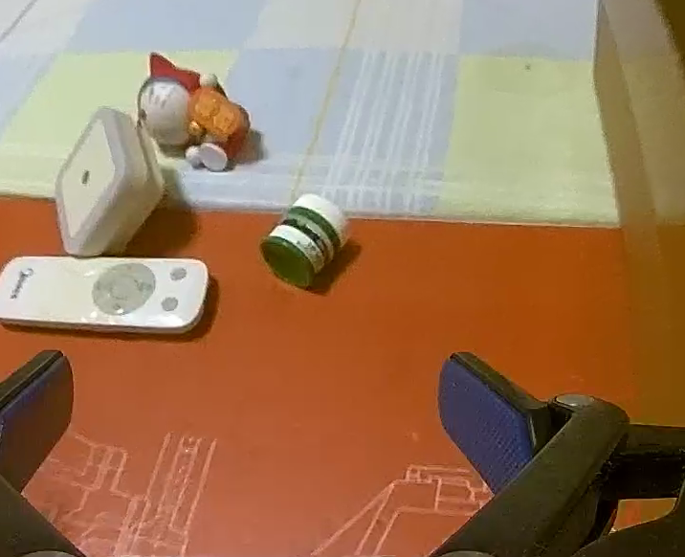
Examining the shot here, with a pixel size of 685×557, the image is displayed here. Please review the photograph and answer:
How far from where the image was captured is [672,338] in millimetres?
230

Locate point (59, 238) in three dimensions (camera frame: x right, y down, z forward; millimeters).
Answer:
(-157, -20, 378)

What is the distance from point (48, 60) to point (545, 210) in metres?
0.373

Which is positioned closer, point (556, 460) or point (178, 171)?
point (556, 460)

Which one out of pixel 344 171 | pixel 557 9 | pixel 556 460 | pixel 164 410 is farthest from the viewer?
pixel 557 9

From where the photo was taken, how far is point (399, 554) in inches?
10.24

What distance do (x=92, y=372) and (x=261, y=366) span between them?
8.2 cm

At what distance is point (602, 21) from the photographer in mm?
356

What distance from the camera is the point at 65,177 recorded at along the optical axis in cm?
37.1

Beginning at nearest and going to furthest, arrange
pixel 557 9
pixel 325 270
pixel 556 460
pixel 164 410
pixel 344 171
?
1. pixel 556 460
2. pixel 164 410
3. pixel 325 270
4. pixel 344 171
5. pixel 557 9

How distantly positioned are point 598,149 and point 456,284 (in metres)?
0.119

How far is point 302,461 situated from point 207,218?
0.150 metres

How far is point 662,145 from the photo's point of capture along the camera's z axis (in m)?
0.241

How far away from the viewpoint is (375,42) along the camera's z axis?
1.480 ft

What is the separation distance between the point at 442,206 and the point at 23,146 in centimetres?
27.2

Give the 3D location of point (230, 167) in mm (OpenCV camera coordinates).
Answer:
(-63, -62, 396)

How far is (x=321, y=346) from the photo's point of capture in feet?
1.057

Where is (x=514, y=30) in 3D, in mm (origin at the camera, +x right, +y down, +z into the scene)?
(116, -160, 445)

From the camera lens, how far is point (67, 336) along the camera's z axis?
13.26 inches

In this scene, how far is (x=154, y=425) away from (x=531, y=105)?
270mm

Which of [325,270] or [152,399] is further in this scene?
[325,270]

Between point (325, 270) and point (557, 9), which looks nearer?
point (325, 270)

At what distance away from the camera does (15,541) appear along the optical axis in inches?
2.44
